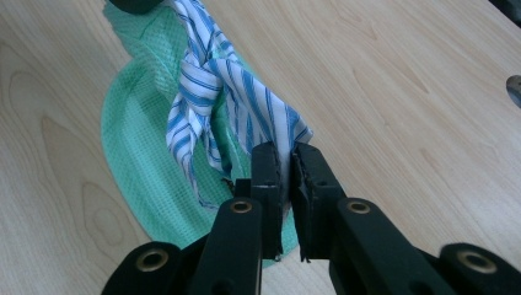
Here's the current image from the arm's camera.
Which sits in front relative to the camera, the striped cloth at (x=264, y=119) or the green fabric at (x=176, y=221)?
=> striped cloth
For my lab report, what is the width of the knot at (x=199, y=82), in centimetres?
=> 1.5
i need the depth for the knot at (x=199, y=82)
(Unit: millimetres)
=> 97
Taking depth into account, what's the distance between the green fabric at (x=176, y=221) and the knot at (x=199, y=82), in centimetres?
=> 10.2
